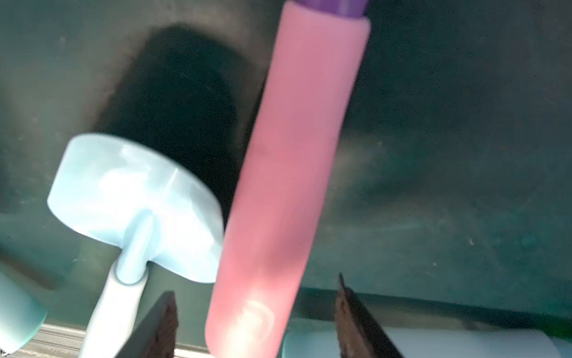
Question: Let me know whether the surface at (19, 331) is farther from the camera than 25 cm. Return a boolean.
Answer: false

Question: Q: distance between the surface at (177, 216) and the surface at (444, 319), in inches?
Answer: 5 in

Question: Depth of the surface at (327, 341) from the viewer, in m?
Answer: 0.14 m

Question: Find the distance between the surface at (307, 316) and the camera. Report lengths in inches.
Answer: 6 in

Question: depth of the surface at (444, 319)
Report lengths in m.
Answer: 0.15 m

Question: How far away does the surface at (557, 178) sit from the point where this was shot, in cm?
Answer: 9 cm

